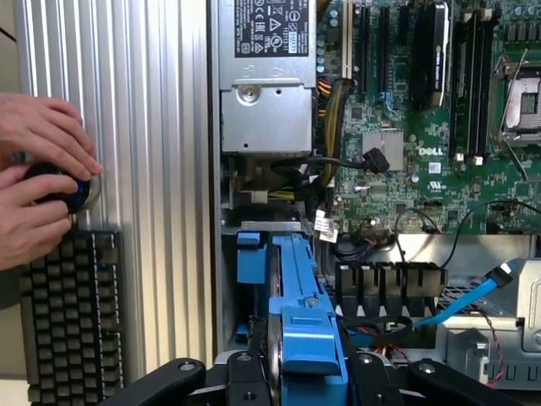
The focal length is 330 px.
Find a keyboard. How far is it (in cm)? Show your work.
Location: (73, 313)
Edge pixels: (22, 319), (120, 314)
Apparent size = √((120 - 22)² + (319 - 314)²) = 98 px
True size ≈ 12.1 cm
Depth = focal length × true size / apparent size = 330 × 12.1 / 98 = 40.7 cm
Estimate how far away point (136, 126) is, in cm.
40.8
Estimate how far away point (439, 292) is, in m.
0.309
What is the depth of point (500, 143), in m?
0.362
